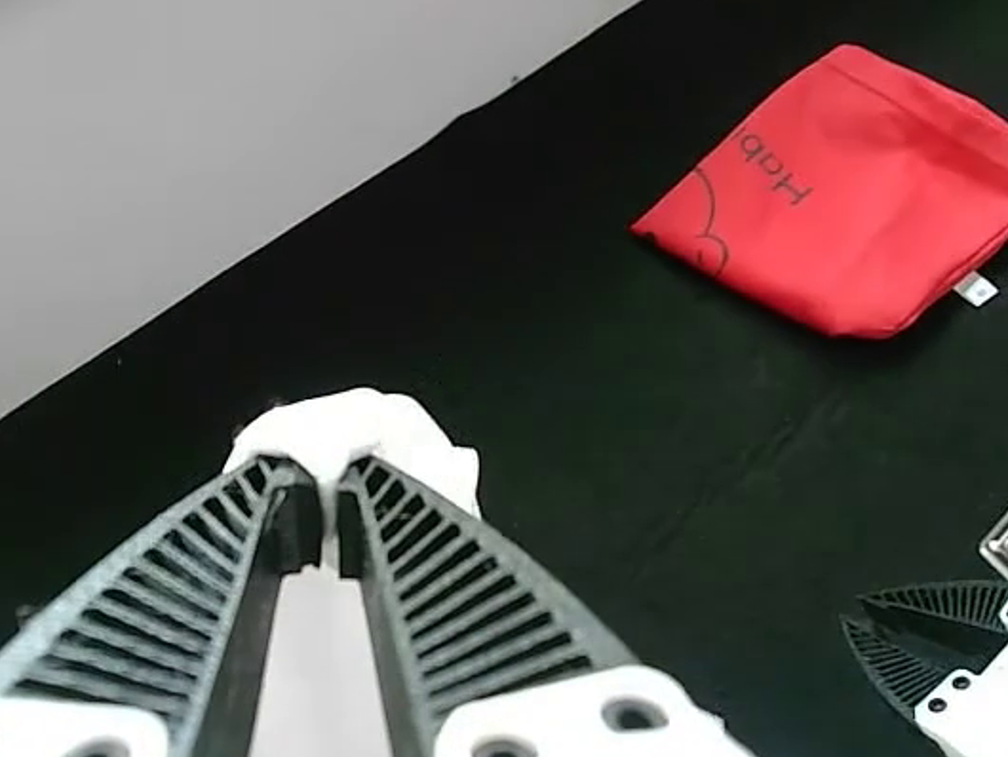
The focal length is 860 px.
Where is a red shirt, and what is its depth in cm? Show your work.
Pixel: (839, 210)
Opposite edges: (736, 127), (978, 267)
Size in the image = √((978 − 736)² + (267 − 127)²) = 280 px
Physical size ≈ 17.2 cm
Distance = focal length × physical size / size in the image = 860 × 17.2 / 280 = 52.8 cm
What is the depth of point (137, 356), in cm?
59.8
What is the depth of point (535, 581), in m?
0.09
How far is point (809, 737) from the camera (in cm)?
35.2
